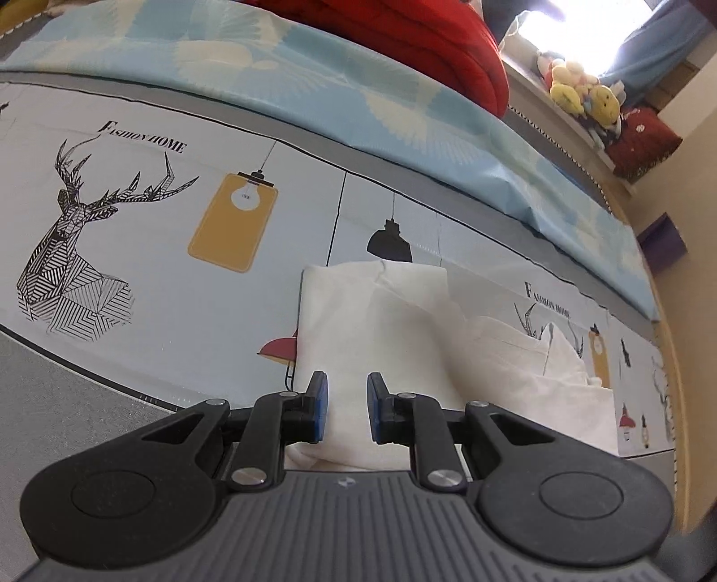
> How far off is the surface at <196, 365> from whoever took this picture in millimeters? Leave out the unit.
231
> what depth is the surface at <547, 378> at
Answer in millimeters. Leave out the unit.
369
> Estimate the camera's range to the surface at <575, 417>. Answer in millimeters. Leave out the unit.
359
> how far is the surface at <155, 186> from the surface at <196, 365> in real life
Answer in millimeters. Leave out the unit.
188
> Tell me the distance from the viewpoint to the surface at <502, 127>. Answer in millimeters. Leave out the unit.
571
